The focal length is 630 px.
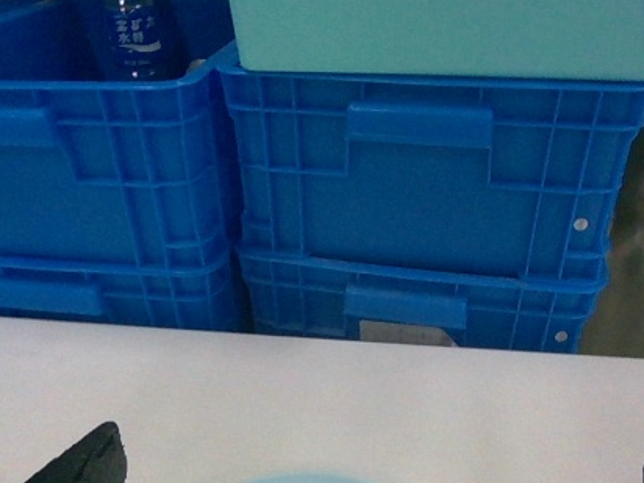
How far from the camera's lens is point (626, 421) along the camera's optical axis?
1.431 ft

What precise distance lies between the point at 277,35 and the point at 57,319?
0.331 meters

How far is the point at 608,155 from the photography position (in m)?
0.455

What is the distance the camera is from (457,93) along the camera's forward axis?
45.1 cm

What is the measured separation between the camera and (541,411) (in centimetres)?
44.8

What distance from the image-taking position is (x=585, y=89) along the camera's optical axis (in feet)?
1.407

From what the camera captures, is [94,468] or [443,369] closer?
[94,468]

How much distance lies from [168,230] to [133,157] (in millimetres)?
65

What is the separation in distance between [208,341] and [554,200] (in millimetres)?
300

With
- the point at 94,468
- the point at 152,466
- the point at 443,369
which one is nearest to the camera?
the point at 94,468

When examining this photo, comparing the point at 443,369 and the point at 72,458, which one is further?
the point at 443,369

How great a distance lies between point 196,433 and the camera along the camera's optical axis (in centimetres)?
43.6

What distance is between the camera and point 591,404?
45.3 centimetres

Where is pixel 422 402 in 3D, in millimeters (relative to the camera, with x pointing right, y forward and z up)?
(75, 460, -121)

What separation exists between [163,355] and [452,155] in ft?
0.920

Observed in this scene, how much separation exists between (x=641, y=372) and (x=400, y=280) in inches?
8.01

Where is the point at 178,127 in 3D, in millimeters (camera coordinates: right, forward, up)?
(-105, 472, 83)

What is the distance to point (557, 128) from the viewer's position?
0.452 m

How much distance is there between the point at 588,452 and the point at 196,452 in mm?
268

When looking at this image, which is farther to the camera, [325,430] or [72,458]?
[325,430]

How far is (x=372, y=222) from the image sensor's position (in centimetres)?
51.8

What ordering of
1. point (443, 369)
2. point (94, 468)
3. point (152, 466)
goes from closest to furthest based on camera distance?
point (94, 468) → point (152, 466) → point (443, 369)

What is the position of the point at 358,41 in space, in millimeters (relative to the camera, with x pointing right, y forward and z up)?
(25, 445, 136)
